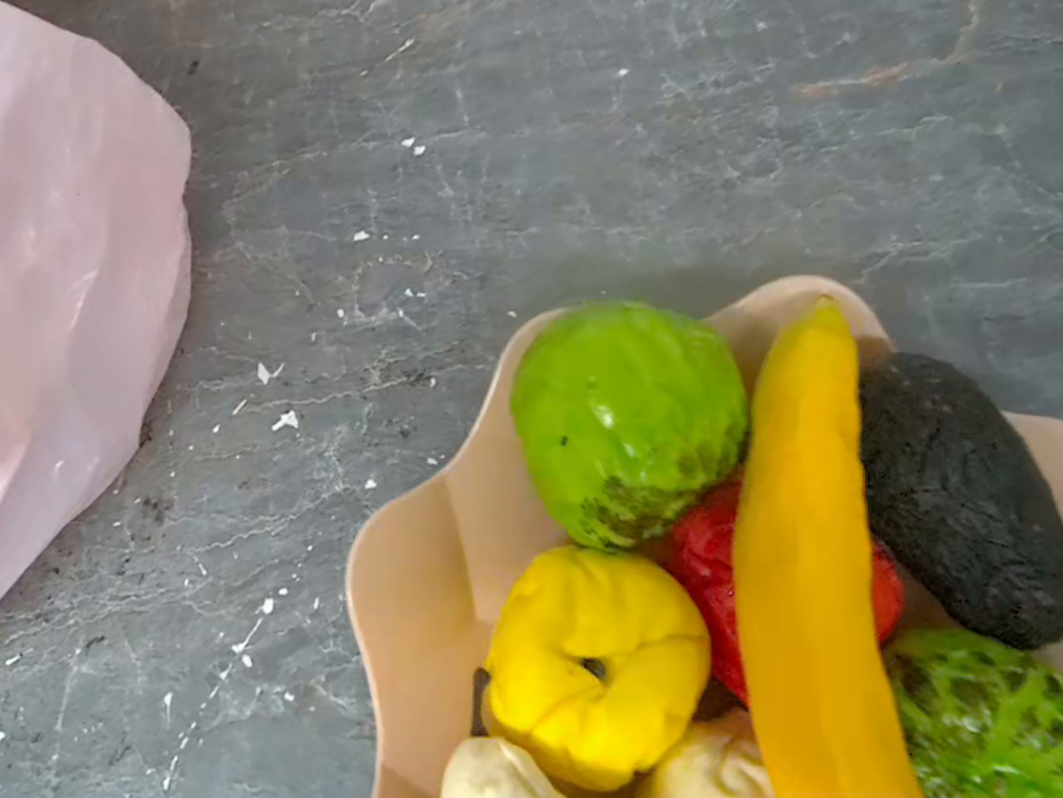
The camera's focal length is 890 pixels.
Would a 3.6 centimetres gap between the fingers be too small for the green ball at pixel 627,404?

Yes.

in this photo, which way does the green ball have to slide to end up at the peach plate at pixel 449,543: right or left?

Left.

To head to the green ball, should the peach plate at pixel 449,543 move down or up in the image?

Up.

